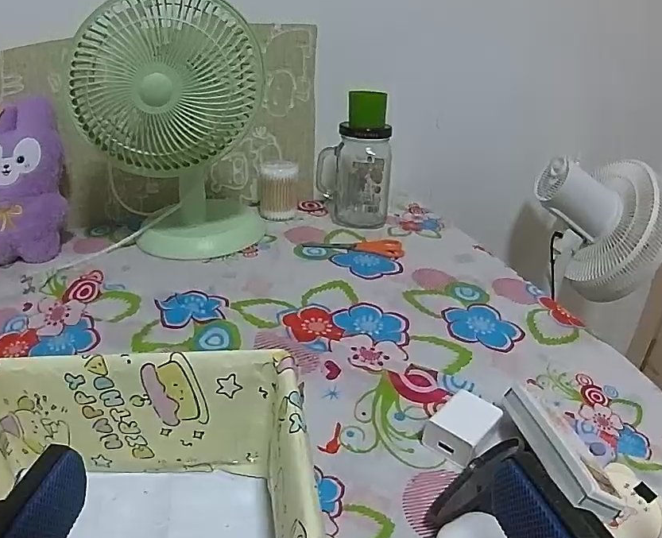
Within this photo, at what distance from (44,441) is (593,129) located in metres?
1.11

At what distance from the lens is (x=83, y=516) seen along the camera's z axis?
236mm

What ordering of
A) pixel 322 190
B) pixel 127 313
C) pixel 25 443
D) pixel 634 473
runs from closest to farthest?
pixel 25 443
pixel 634 473
pixel 127 313
pixel 322 190

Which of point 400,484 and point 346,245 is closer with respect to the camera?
point 400,484

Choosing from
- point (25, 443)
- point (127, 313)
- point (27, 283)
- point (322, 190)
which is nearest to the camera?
point (25, 443)

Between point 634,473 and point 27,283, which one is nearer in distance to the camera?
point 634,473

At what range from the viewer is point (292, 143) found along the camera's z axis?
739 millimetres

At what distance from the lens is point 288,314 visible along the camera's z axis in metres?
0.47

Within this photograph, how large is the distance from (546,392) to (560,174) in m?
0.54

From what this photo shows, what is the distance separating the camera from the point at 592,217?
78.9cm

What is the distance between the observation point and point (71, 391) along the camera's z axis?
9.21 inches

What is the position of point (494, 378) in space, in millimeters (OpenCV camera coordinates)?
(140, 90, 390)

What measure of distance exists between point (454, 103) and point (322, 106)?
24.3cm

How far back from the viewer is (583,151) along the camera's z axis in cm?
95.9

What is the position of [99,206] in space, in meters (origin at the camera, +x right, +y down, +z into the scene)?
(-0.339, -0.098, 0.663)

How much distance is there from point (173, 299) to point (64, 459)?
16.00 inches

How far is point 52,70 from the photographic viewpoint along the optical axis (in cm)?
55.5

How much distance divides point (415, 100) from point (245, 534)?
2.341 feet

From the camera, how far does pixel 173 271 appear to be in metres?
0.54

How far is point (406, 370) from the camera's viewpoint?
1.295ft

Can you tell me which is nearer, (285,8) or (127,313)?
(127,313)

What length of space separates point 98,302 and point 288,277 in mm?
208

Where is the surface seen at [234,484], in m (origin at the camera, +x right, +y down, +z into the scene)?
(-0.057, 0.129, 0.270)
